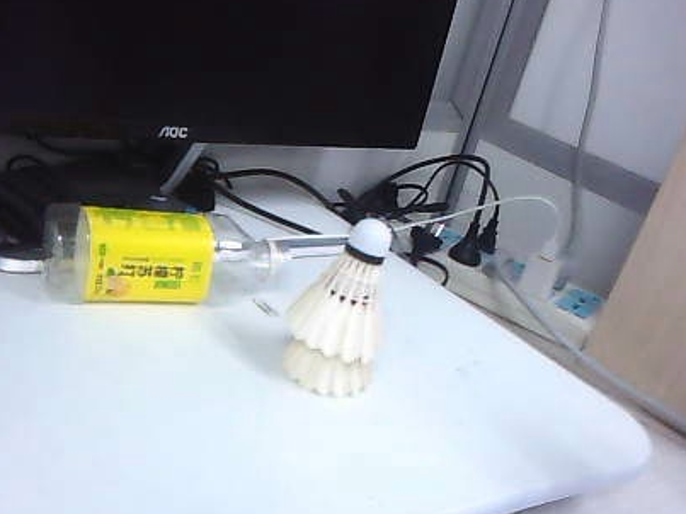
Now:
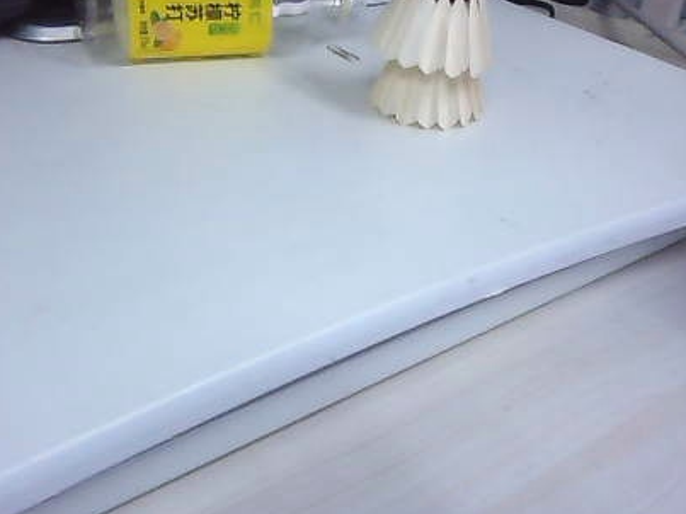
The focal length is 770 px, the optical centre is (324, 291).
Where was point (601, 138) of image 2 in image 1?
[463, 420]
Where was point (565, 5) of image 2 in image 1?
[461, 265]
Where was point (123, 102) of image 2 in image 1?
[71, 345]
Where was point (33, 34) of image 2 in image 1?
[0, 264]
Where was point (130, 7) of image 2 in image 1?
[90, 263]
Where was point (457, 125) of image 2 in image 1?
[348, 394]
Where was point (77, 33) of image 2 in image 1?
[40, 267]
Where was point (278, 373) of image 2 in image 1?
out of view
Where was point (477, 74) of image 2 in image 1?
[367, 360]
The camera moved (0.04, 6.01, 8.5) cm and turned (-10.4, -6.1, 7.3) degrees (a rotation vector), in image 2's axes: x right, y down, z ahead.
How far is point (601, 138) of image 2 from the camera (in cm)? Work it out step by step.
Match in image 1: (463, 420)
Lens distortion: small
Corrected for the turn = (463, 420) rotated by (10.4, 6.1, -7.3) degrees = (554, 257)
Disparity in y = 257 − 138 = 119 px
Pixels from centre = 257 − 291 = -34 px
Depth = (focal length × move down − pixels from centre × move ahead) / disparity = (770 × 6.01 − (-34) × 8.5) / 119 = (4627.7 − (-289)) / 119 = 4916.7 / 119 = 41.3 cm
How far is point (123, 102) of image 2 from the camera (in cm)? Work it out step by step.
Match in image 1: (71, 345)
Lens distortion: small
Corrected for the turn = (71, 345) rotated by (10.4, 6.1, -7.3) degrees = (159, 231)
Disparity in y = 231 − 102 = 129 px
Pixels from centre = 231 − 291 = -60 px
Depth = (focal length × move down − pixels from centre × move ahead) / disparity = (770 × 6.01 − (-60) × 8.5) / 129 = (4627.7 − (-510)) / 129 = 5137.7 / 129 = 39.8 cm
